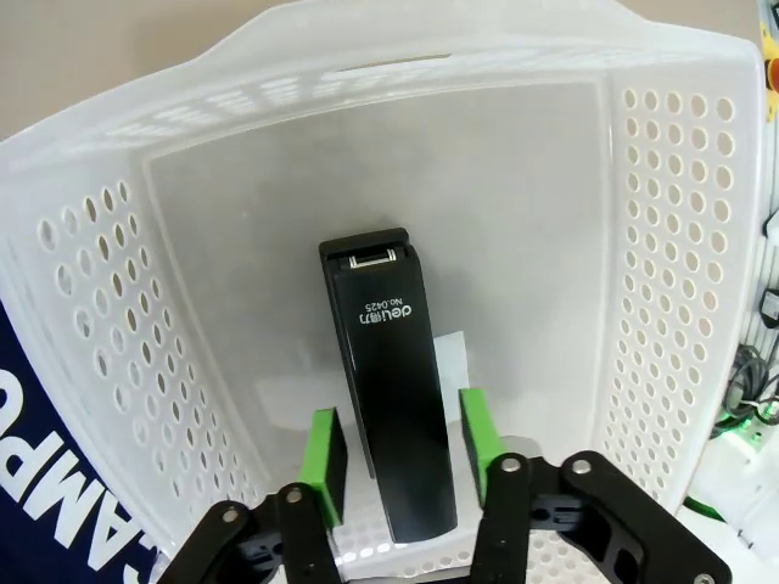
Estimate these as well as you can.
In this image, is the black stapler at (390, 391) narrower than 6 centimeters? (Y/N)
Y
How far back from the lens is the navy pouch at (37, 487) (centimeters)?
13 centimeters
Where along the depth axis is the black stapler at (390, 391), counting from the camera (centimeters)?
15 centimeters
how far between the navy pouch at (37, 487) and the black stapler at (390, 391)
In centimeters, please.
15 centimeters
